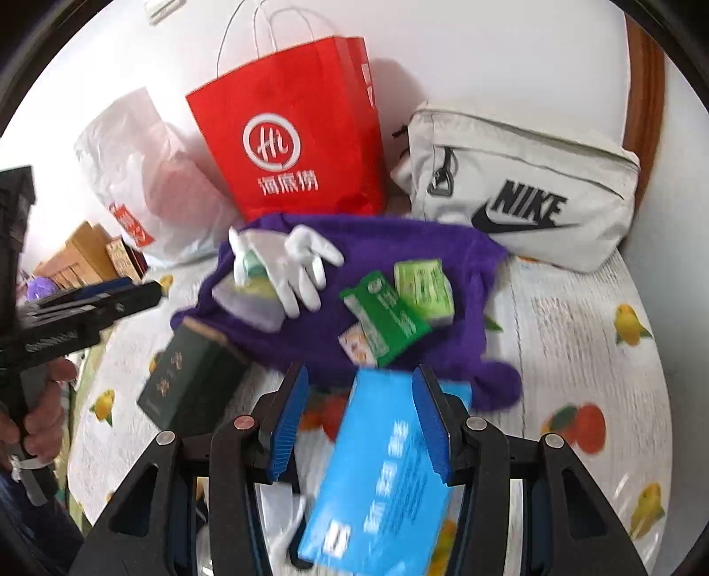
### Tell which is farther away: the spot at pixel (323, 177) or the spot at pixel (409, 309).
The spot at pixel (323, 177)

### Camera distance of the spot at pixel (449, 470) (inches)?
Roughly 2.5 inches

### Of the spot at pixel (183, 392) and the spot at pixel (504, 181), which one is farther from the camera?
The spot at pixel (504, 181)

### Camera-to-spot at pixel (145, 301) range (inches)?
Roughly 5.4 inches

